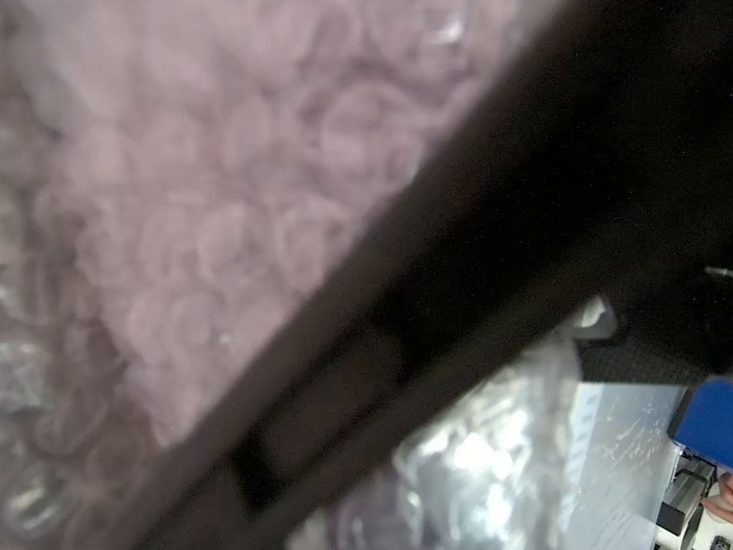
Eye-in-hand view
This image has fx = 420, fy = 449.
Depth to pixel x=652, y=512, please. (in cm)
50.0 cm

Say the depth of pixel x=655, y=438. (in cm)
41.6 cm

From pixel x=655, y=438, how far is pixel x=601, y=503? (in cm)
14.6 cm

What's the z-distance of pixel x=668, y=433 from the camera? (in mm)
457 mm

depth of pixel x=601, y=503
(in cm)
31.8 cm

